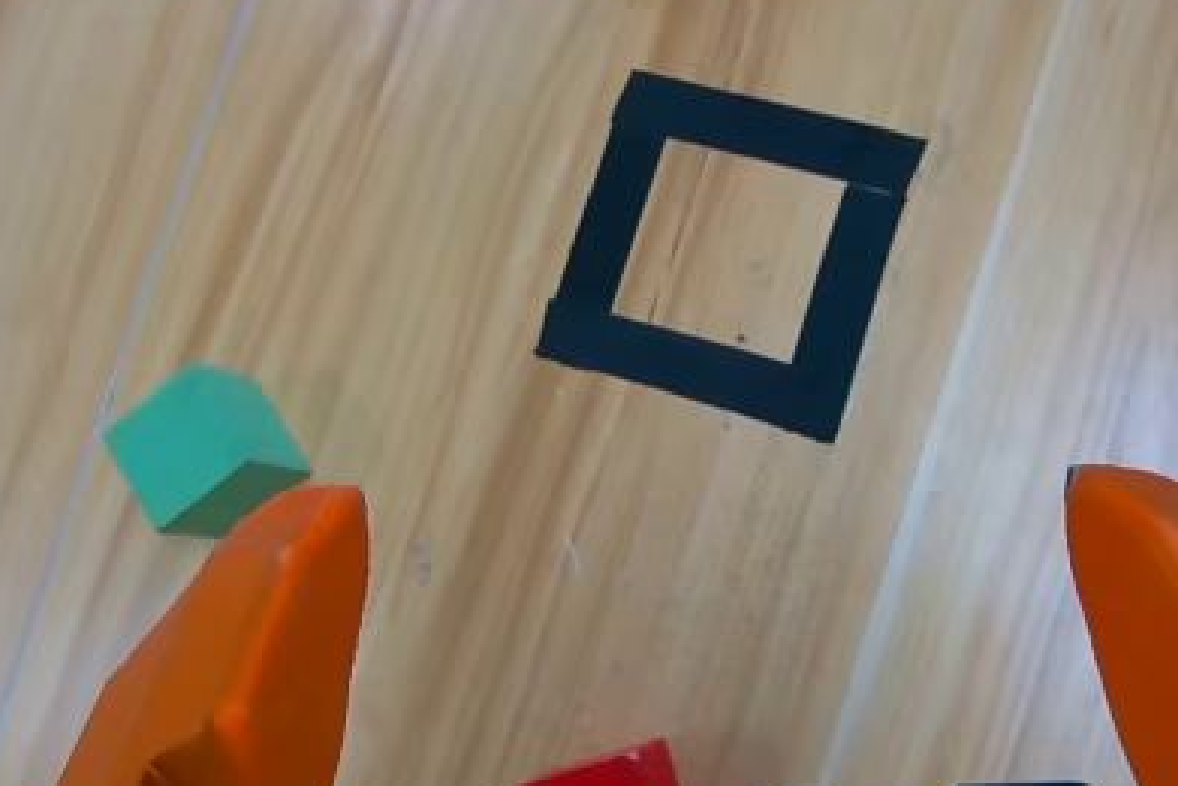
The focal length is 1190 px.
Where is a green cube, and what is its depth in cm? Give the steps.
Location: (203, 450)
Edges: (140, 496), (274, 403)
Size in pixels = sqrt((274 - 140)^2 + (496 - 403)^2) = 163 px
Actual size: about 5.4 cm
Distance from the camera = focal length * actual size / size in pixels = 1190 * 5.4 / 163 = 39.4 cm
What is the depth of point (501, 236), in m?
0.404
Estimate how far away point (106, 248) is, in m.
0.442
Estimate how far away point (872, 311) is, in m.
0.372
